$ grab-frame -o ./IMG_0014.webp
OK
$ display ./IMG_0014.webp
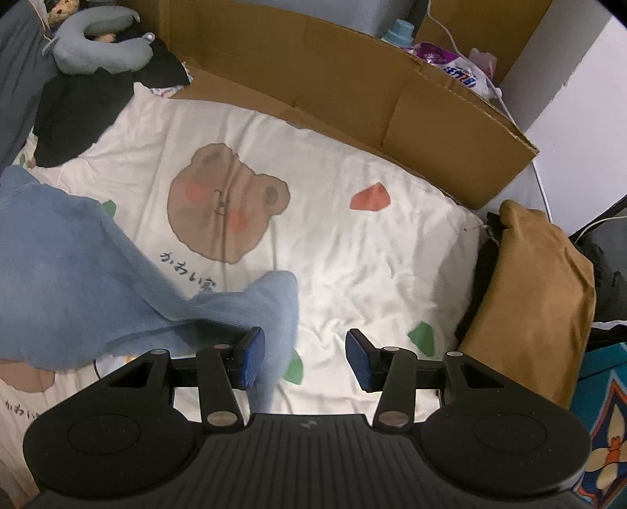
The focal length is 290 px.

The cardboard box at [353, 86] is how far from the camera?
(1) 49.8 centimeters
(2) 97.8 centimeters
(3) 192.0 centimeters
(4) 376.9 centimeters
(1) 49.8 centimeters
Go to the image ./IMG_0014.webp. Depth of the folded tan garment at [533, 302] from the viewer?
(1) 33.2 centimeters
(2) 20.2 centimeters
(1) 33.2 centimeters
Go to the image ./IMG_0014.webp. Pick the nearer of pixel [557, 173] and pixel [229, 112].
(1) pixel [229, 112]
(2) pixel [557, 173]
(2) pixel [557, 173]
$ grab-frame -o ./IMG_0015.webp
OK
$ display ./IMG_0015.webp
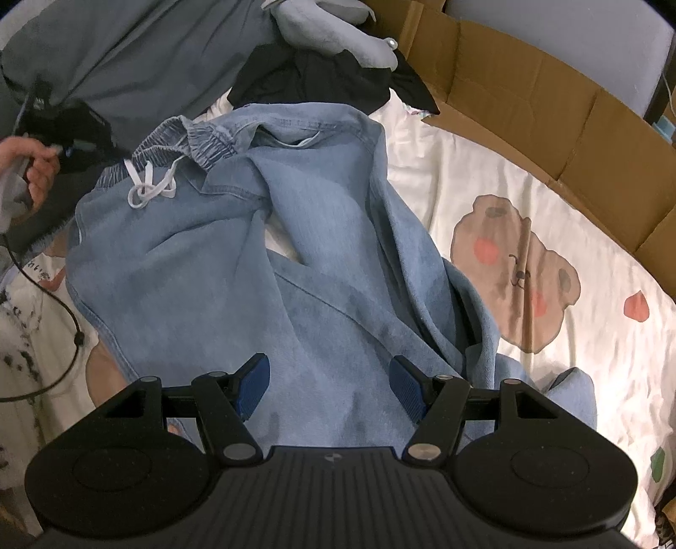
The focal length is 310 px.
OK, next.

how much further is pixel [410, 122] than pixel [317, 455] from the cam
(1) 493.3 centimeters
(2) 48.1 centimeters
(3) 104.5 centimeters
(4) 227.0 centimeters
(2) 48.1 centimeters
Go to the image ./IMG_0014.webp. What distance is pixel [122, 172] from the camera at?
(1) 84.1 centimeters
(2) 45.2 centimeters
(2) 45.2 centimeters
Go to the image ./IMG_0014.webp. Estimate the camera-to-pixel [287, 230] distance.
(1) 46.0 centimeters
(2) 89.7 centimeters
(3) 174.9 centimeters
(1) 46.0 centimeters
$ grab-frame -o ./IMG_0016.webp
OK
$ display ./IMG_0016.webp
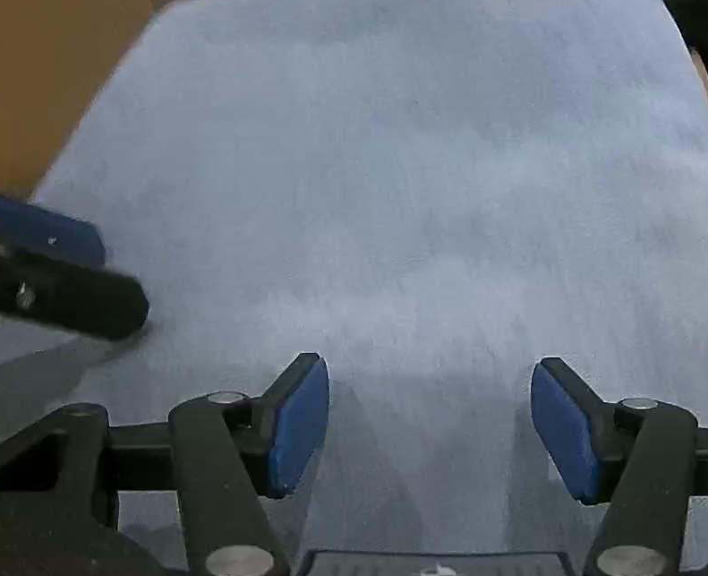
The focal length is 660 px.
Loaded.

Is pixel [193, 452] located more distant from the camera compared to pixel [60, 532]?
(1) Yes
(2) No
(1) Yes
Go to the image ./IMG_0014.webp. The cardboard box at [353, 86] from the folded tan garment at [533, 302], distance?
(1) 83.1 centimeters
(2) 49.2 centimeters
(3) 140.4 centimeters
(2) 49.2 centimeters
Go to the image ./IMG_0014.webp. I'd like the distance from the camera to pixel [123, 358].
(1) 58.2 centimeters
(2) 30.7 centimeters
(2) 30.7 centimeters
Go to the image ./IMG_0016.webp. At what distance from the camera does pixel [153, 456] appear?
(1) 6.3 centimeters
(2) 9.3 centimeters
(2) 9.3 centimeters
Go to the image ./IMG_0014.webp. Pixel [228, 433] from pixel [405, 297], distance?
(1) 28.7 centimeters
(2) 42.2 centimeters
(2) 42.2 centimeters
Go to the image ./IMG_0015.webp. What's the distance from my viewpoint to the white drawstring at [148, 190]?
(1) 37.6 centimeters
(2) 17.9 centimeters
(1) 37.6 centimeters
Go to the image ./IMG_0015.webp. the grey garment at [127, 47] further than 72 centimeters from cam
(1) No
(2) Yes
(1) No
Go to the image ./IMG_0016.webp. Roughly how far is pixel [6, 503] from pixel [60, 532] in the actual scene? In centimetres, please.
1.0 centimeters
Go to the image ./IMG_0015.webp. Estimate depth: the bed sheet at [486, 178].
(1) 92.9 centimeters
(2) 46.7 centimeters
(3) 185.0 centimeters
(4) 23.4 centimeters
(2) 46.7 centimeters
